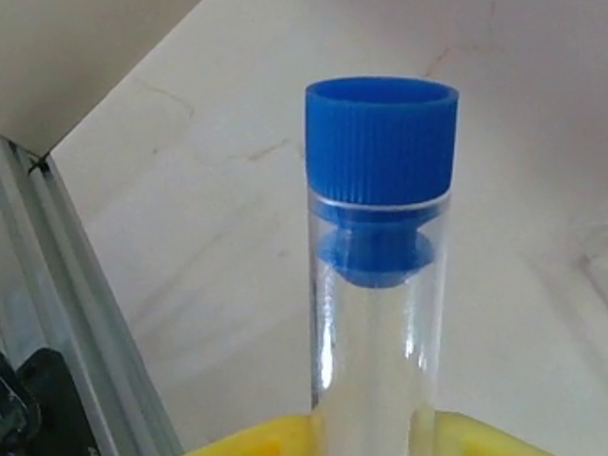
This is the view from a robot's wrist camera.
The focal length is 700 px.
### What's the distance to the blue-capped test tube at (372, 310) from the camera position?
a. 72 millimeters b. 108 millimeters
a

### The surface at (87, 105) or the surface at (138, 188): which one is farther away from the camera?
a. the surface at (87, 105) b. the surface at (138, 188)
a

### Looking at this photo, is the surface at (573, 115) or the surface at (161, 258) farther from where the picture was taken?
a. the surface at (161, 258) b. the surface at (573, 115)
a

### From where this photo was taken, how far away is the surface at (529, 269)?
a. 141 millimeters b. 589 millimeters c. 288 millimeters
c

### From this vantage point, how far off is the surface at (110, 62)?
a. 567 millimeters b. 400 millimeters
a

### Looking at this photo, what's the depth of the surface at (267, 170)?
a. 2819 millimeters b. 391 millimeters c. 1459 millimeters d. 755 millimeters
b

